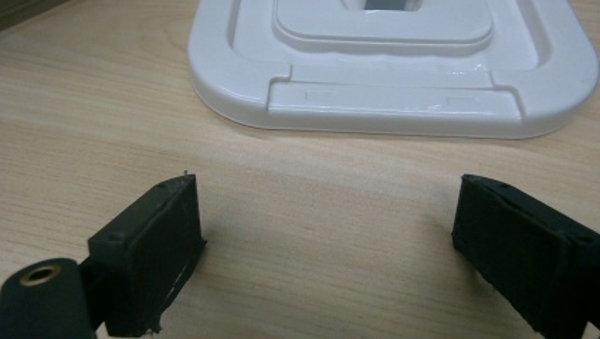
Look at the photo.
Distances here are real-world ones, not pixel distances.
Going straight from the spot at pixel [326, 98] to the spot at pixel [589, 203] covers 0.098m.
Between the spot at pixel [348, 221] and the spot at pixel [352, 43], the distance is 0.076m.
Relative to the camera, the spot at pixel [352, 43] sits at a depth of 0.131m.
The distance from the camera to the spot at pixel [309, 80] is 0.120m.
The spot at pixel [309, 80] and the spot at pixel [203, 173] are 0.054m apart.
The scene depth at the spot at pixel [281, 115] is 0.115m.
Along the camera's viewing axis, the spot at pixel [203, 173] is 0.113m out.
